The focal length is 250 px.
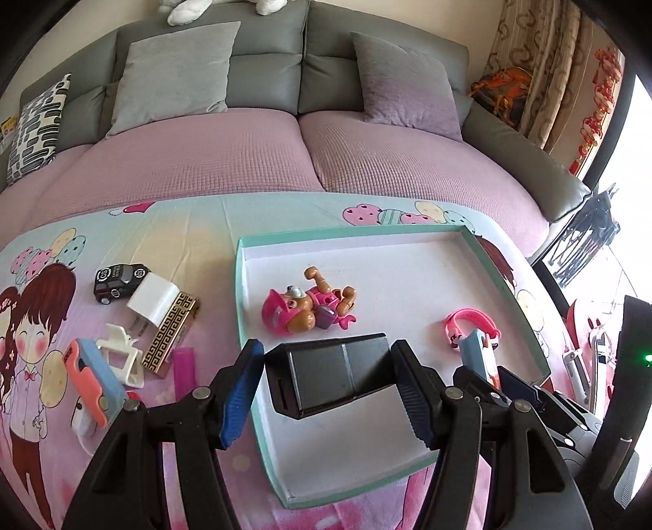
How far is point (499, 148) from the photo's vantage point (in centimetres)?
71.7

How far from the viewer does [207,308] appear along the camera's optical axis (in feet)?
0.70

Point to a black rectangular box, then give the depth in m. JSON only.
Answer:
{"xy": [334, 377], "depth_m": 0.094}

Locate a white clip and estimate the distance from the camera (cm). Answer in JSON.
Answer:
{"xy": [122, 359], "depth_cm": 15.7}

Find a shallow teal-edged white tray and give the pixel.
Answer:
(245,294)

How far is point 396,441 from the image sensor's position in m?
0.17

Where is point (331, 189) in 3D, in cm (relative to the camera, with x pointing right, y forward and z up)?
(1.1, 43.0, 16.4)

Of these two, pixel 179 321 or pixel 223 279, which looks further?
pixel 223 279

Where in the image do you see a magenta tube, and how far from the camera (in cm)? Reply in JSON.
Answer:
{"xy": [183, 367], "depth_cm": 17.2}

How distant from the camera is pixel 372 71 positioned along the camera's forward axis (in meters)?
0.58

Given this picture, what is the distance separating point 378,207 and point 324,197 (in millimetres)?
79

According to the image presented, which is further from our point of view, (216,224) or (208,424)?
(216,224)

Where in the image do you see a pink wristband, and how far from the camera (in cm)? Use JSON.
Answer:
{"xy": [476, 320], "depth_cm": 23.6}

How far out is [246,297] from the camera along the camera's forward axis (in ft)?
0.73

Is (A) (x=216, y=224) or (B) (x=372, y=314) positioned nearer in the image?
(B) (x=372, y=314)

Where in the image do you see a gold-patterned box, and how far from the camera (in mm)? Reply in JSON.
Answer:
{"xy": [171, 334], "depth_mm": 180}

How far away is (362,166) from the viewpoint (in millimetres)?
447

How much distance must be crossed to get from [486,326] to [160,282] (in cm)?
33.3

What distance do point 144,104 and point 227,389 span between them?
81.7 cm

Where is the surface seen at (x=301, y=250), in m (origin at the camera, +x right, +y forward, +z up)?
(-0.025, 0.261, 0.031)

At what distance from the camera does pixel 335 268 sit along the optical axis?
0.26m

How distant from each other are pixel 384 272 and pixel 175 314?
0.21m

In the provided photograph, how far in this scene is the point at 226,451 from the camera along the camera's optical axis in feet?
0.47
